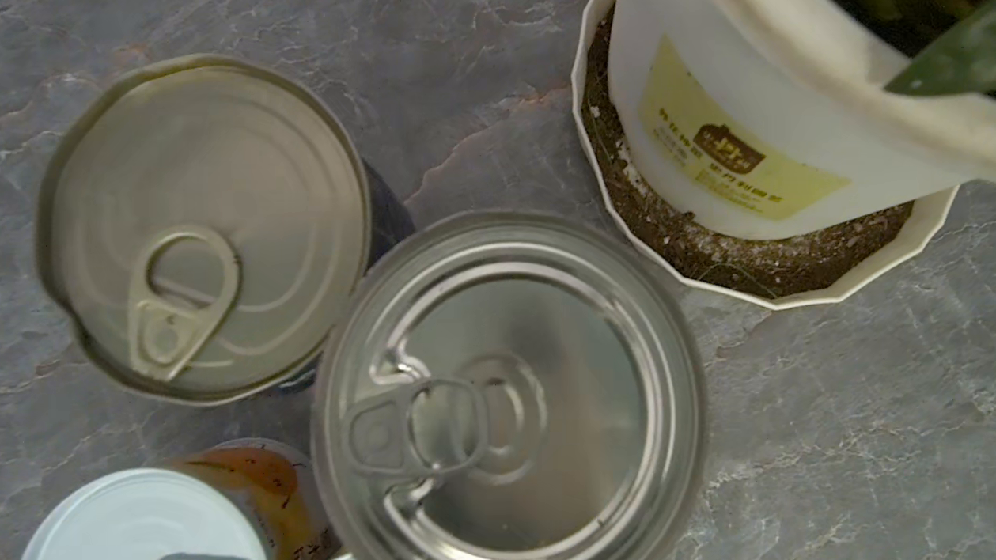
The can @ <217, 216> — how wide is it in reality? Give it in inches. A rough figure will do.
I'd estimate 3 in.
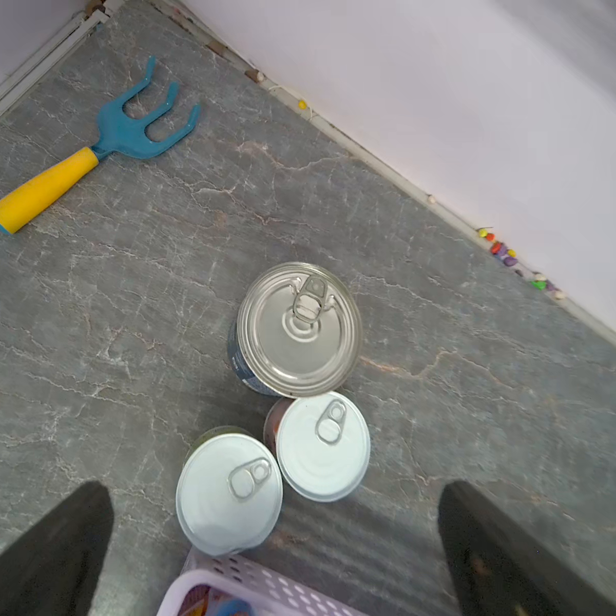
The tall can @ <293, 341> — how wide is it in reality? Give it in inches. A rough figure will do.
I'd estimate 3 in.
